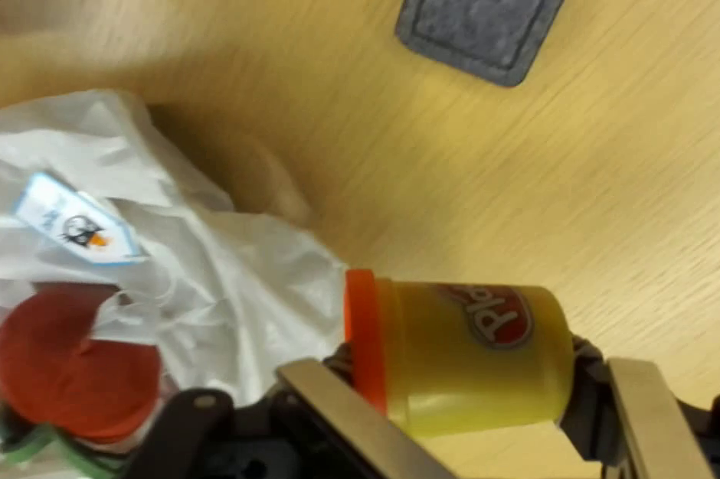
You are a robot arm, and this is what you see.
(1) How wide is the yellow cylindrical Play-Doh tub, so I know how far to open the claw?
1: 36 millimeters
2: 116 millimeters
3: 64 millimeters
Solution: 1: 36 millimeters
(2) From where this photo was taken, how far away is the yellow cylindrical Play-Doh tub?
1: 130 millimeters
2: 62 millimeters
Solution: 1: 130 millimeters
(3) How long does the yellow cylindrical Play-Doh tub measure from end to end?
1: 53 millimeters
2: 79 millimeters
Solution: 1: 53 millimeters
